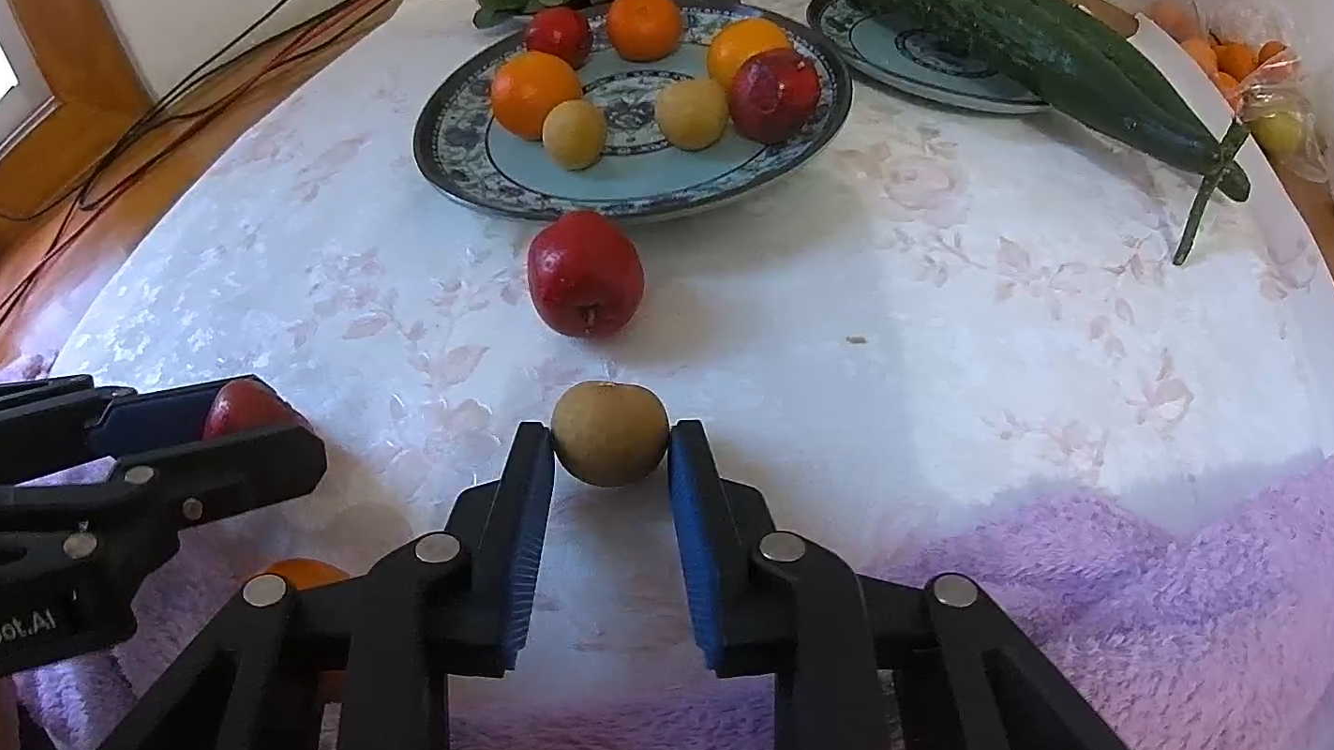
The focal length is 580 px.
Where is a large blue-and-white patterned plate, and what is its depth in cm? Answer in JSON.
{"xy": [484, 166], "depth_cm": 21.5}
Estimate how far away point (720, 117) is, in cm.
18.9
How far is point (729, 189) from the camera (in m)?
0.177
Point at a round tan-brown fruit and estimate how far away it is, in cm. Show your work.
Location: (609, 432)
Edges: (552, 434), (668, 434)
Size in pixels = 668 − 552 = 116 px
True size ≈ 2.4 cm
Depth = focal length × true size / size in pixels = 580 × 2.4 / 116 = 12.0 cm
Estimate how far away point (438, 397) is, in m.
0.154
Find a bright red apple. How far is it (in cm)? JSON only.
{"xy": [557, 30], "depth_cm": 24.2}
